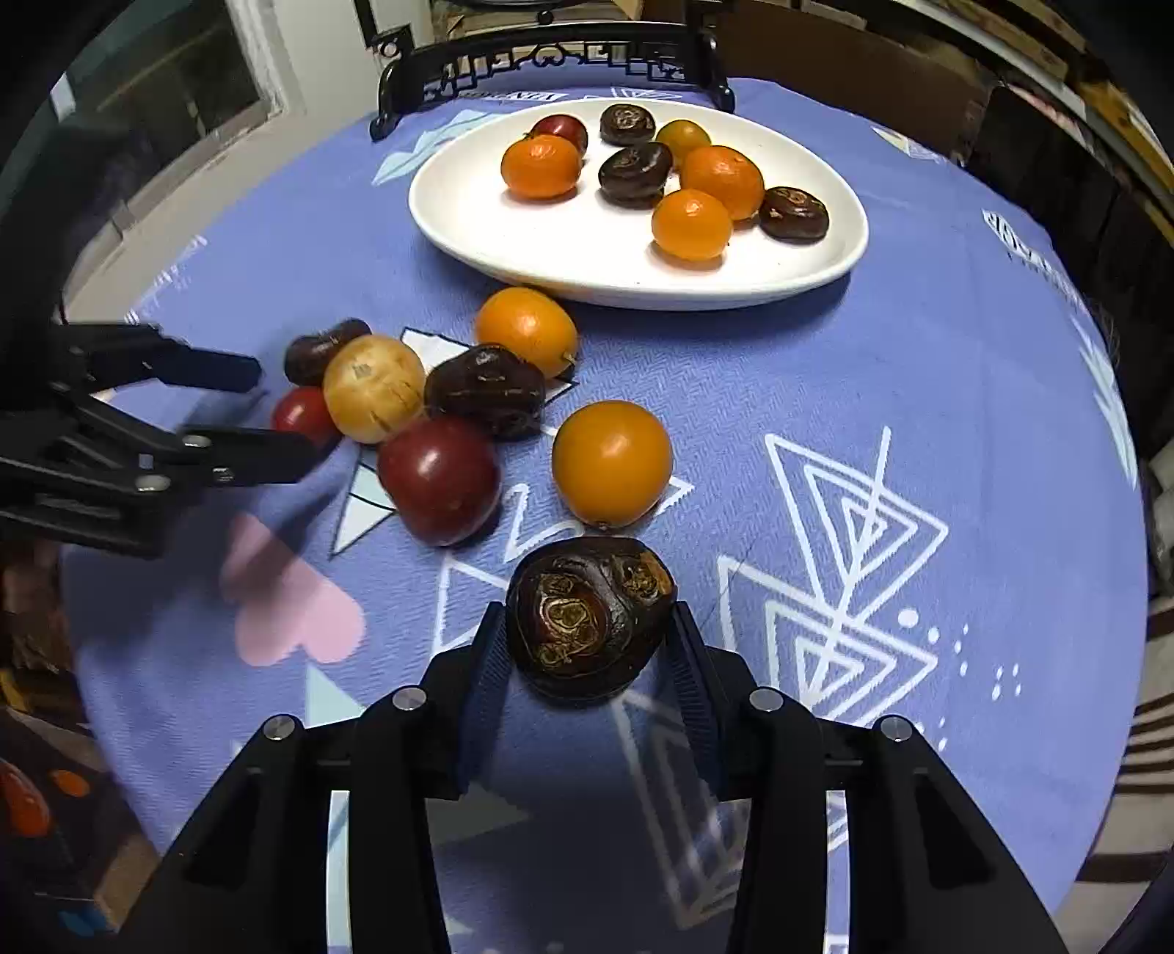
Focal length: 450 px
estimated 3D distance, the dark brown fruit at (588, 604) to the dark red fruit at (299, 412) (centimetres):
13.4
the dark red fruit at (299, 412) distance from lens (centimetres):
14.8
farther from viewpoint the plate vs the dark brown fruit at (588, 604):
plate
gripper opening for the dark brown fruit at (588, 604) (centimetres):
4.0
